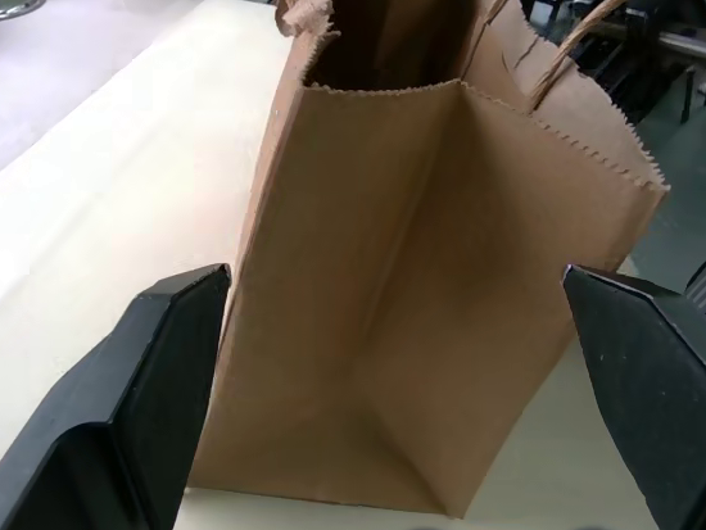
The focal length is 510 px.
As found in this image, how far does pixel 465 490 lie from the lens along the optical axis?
0.535 ft

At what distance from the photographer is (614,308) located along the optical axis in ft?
0.280

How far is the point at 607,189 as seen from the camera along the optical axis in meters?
0.102

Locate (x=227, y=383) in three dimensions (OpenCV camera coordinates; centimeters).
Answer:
(-3.4, 3.2, 13.8)

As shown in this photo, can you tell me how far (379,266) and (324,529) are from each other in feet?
0.289

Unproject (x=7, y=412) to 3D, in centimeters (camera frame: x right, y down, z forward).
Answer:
(-11.5, 4.9, 16.8)

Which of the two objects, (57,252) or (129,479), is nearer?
(129,479)

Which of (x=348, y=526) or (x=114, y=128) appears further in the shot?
(x=114, y=128)

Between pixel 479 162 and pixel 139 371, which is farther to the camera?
pixel 479 162

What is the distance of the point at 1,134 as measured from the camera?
11.73 inches

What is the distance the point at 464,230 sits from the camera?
0.130m

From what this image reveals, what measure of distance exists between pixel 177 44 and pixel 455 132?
0.431 metres

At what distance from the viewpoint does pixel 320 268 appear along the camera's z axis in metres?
0.124

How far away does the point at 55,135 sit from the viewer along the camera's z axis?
30.8cm

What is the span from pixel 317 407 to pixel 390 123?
9.0 cm

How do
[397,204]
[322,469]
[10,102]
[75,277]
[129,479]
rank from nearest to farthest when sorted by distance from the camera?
[129,479]
[397,204]
[322,469]
[75,277]
[10,102]

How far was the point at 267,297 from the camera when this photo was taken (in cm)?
12.0

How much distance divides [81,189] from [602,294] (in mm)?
270

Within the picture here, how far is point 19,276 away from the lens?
216mm

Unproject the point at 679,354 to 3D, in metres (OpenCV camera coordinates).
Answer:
(0.045, 0.012, 0.069)

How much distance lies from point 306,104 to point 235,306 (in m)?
0.049

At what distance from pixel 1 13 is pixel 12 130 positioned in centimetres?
24.4

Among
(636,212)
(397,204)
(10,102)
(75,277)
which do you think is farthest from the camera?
(10,102)
